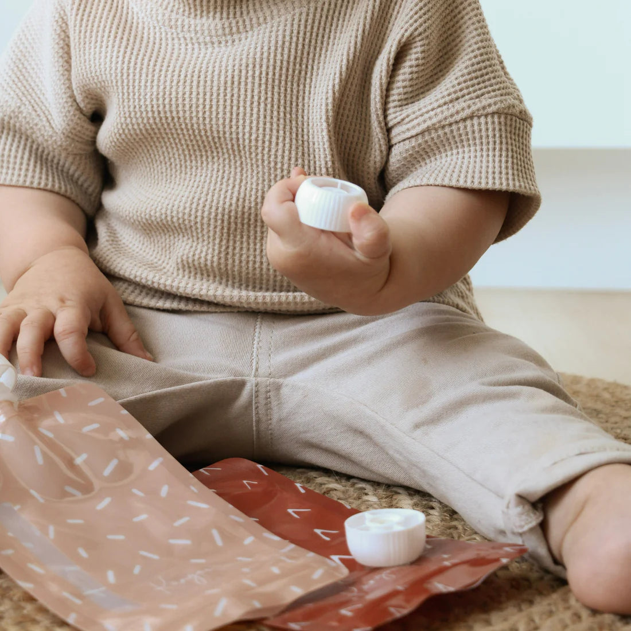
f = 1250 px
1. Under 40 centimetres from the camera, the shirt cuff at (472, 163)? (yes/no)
no
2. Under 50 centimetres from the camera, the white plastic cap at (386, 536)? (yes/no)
no
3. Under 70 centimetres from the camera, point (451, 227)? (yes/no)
no
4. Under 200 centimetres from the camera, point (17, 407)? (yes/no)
yes
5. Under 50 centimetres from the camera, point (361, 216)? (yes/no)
no
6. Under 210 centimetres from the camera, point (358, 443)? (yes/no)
yes
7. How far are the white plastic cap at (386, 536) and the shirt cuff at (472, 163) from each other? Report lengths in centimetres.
33.0 centimetres
